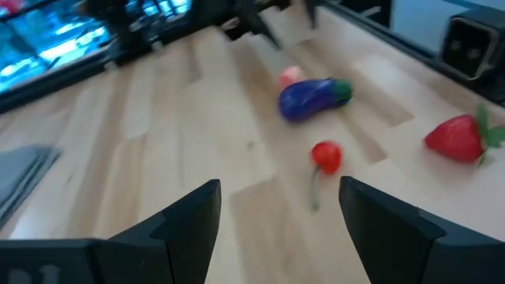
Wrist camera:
If this image is rotated 90 degrees counterclockwise, would the red cherry at (327, 150) end up above or below the gripper? Above
If the photo is rotated 180 degrees, on which side of the red cherry at (327, 150) does the strawberry at (461, 138) appear, left or right? Left
